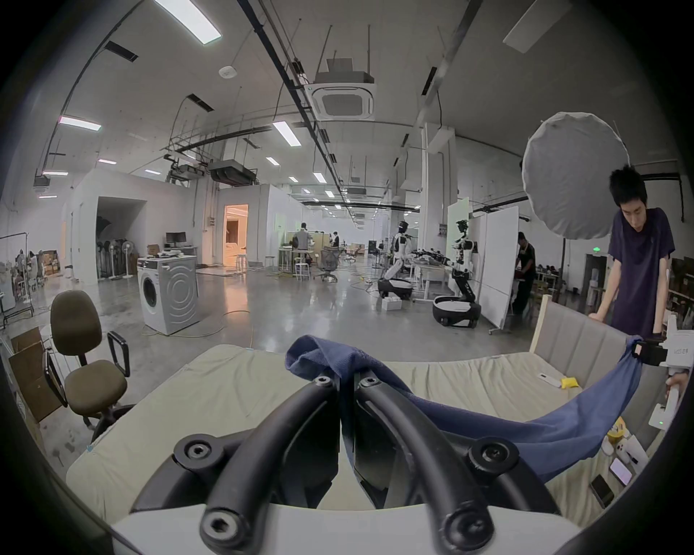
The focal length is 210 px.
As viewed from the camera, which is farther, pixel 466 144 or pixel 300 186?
pixel 300 186

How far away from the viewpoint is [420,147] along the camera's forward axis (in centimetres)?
573.9

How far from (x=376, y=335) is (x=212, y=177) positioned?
6874mm

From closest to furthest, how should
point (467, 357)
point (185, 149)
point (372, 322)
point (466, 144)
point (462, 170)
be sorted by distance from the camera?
point (467, 357)
point (372, 322)
point (185, 149)
point (466, 144)
point (462, 170)

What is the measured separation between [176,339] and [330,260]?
398.3cm

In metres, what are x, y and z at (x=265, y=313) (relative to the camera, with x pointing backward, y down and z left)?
(-2.923, 0.530, 1.231)

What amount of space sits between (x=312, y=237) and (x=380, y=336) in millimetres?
4826

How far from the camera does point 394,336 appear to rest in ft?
8.032

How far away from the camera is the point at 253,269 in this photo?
6414 mm

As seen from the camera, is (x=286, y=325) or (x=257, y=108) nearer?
(x=286, y=325)

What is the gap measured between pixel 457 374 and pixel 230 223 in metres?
7.996

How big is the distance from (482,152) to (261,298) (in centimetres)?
835.3

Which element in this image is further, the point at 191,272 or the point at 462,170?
the point at 462,170

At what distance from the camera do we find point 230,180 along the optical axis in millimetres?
5779

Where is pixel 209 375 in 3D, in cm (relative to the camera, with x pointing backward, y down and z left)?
(-71.3, 42.8, 60.8)

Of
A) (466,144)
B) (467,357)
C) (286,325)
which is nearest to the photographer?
(467,357)

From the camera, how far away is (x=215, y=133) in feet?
15.554

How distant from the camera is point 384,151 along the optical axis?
6.391m

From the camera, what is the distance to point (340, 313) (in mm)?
3201

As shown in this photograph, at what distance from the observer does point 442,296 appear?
2980mm

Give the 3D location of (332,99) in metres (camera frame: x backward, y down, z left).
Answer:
(-2.317, -2.679, 0.222)

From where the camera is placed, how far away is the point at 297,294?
4.155 meters

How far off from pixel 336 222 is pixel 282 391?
705.8 cm
